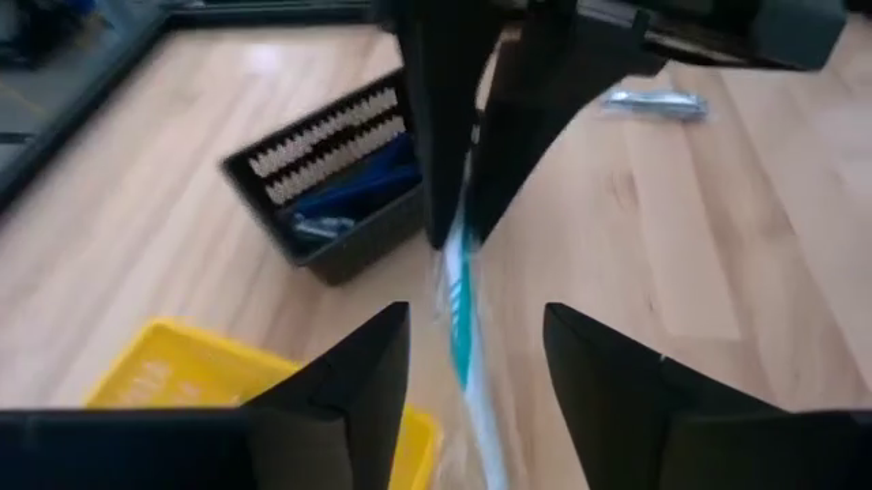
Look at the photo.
Along the approach direction, how far must the gripper still advance to reach the yellow plastic basket at (183,368)? Tell me briefly.
Answer: 91 mm ahead.
For alignment with the yellow plastic basket at (183,368), would you move the gripper left or right? Tell me briefly.
Answer: For the yellow plastic basket at (183,368), it's left.
What forward advance puts the fingertips level with the black bin at (309,154)? Tell me briefly.
Answer: I'd say 221 mm.
